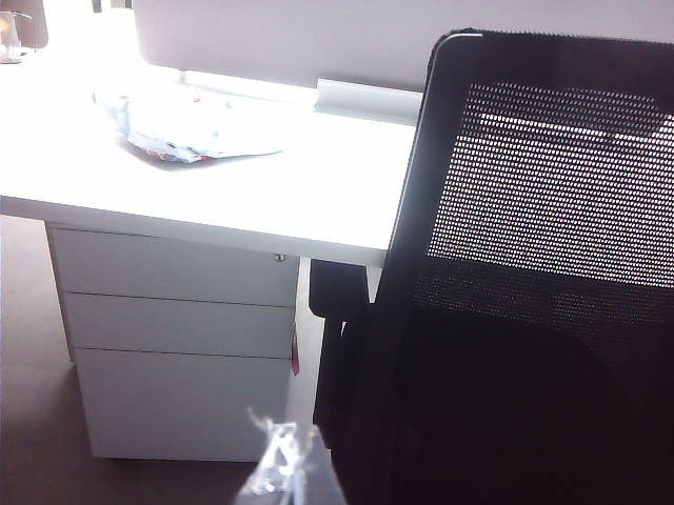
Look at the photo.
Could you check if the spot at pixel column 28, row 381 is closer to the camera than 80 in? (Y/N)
Y.
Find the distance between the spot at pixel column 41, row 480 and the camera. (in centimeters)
111.2 cm.
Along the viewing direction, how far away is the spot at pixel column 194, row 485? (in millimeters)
1145 mm.
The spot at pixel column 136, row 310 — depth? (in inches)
38.7 in.
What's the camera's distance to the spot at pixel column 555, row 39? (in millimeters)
347 mm.
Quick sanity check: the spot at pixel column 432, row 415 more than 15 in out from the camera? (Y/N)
Y.
